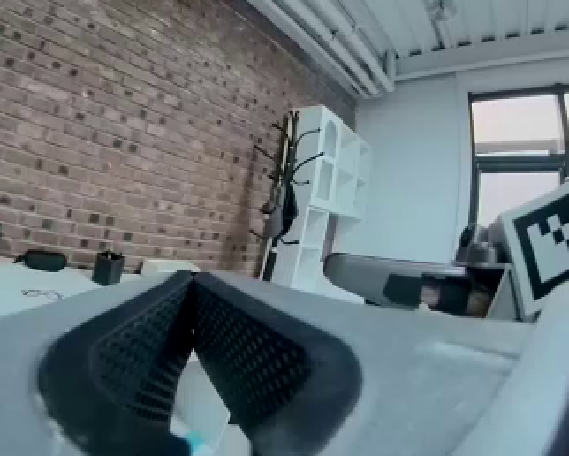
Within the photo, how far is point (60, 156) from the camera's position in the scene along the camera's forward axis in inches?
30.97

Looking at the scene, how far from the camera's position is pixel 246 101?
5.169ft

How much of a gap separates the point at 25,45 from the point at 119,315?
4.009 ft

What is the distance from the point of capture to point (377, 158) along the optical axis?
8.989 ft

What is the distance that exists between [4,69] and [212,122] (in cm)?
109.0

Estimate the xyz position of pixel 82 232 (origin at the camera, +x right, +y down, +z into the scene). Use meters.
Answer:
(-0.836, 0.071, 0.944)

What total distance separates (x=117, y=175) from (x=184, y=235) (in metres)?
0.51

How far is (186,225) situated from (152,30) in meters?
1.06

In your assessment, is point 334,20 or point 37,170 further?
point 334,20

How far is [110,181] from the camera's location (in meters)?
0.99

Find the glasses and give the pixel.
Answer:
[43,294]

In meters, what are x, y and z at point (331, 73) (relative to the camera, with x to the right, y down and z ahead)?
(0.555, -1.496, 2.474)

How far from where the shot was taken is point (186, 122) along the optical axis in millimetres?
1245

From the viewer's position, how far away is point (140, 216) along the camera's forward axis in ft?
3.79

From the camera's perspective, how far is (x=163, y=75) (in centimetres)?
106.4

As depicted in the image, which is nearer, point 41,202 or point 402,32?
point 41,202

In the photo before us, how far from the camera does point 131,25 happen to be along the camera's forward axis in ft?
2.81

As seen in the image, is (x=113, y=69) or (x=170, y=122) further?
(x=170, y=122)
